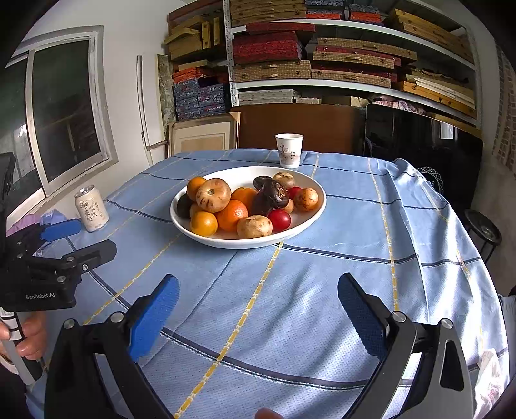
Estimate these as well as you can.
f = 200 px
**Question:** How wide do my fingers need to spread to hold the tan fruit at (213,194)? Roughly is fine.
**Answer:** 0.05m

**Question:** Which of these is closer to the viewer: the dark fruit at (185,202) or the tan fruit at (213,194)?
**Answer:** the tan fruit

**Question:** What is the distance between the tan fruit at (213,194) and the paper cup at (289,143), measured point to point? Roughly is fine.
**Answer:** 0.30m

